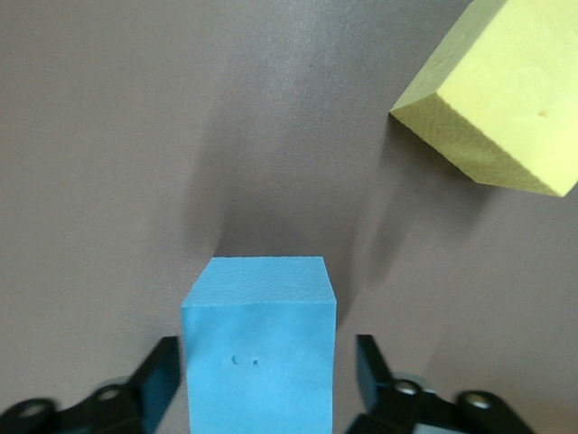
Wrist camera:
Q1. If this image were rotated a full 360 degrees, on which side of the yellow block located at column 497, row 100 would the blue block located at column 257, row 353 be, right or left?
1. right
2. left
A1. 2.

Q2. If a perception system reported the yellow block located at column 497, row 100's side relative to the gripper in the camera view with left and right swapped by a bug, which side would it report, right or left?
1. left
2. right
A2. 1.

